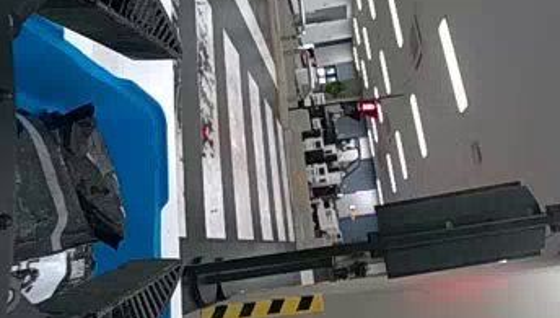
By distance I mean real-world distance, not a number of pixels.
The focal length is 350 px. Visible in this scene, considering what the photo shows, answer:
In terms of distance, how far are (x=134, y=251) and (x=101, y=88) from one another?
171mm

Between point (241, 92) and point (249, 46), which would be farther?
point (249, 46)

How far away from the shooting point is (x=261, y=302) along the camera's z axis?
7.545ft

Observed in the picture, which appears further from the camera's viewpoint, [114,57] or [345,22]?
[345,22]

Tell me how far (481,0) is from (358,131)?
521.9 cm

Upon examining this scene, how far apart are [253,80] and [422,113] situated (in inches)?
127.21

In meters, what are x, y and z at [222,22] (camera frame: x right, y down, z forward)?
(-0.622, -1.495, 3.908)

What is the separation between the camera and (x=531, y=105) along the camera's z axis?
2.81 m

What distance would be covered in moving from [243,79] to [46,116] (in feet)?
13.74

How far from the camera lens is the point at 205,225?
104.60 inches

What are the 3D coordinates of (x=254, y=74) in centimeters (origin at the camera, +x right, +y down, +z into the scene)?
(-35.3, -122.5, 515.4)

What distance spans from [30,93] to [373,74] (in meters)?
7.66

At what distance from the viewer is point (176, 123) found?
7.937 feet

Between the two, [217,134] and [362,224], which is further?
[362,224]

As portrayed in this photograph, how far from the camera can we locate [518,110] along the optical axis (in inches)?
119.43

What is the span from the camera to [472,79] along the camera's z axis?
12.929 feet

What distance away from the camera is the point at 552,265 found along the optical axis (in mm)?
2042

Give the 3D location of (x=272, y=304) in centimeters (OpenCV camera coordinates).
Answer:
(-4.2, 93.0, 228.1)

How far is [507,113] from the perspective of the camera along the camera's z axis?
3.25 metres

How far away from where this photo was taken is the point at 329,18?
808.4 cm

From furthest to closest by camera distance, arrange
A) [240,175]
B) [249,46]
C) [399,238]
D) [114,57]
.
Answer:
[249,46] > [240,175] > [399,238] > [114,57]

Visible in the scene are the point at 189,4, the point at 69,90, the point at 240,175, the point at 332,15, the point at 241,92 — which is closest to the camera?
the point at 69,90

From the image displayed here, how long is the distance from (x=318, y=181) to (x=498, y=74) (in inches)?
224.85
